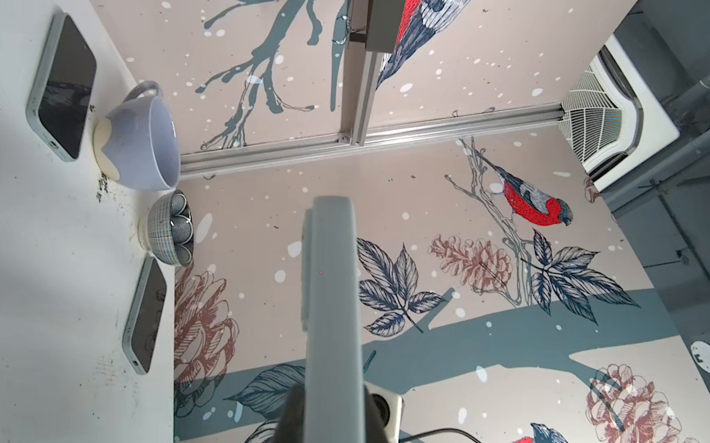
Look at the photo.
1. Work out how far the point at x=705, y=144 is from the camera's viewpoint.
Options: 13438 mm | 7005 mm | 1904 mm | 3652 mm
1904 mm
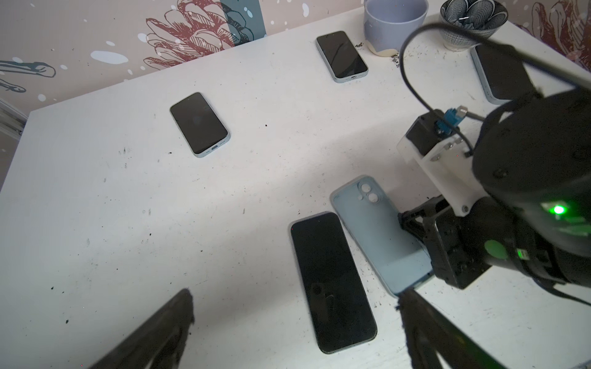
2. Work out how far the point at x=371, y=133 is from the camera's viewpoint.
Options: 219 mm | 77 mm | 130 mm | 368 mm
368 mm
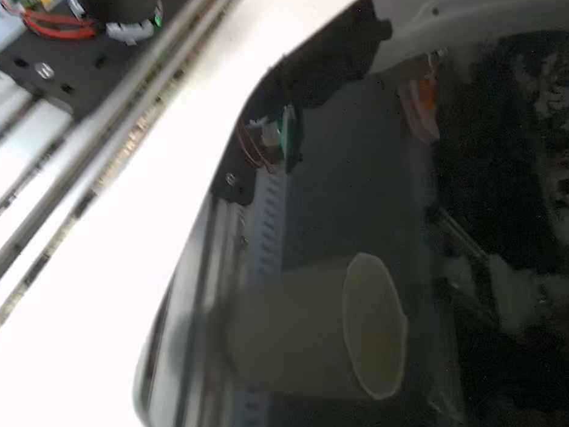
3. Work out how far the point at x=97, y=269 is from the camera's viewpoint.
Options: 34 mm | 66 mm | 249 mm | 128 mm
249 mm
